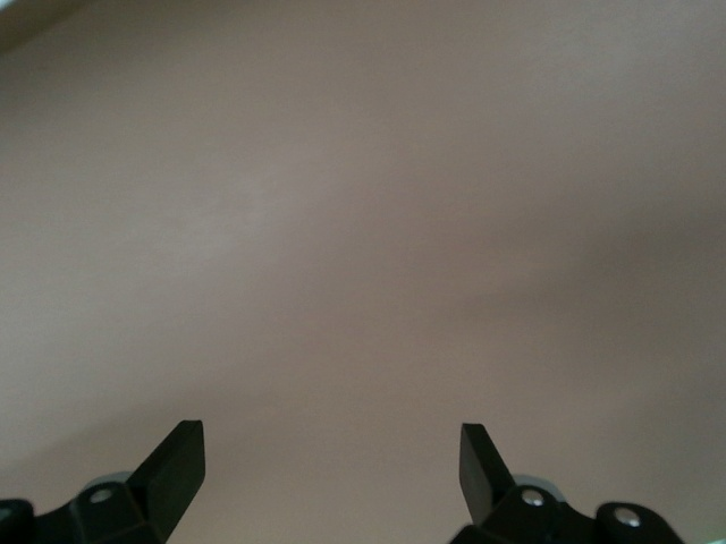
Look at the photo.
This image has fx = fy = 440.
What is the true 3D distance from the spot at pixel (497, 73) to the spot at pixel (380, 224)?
About 7.9 in
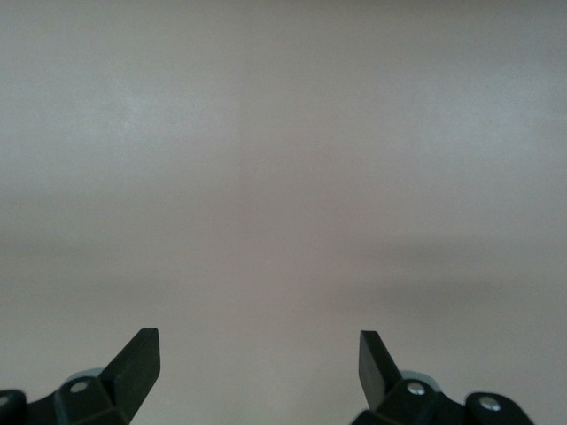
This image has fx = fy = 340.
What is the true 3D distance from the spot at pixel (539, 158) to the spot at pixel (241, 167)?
About 18.7 in
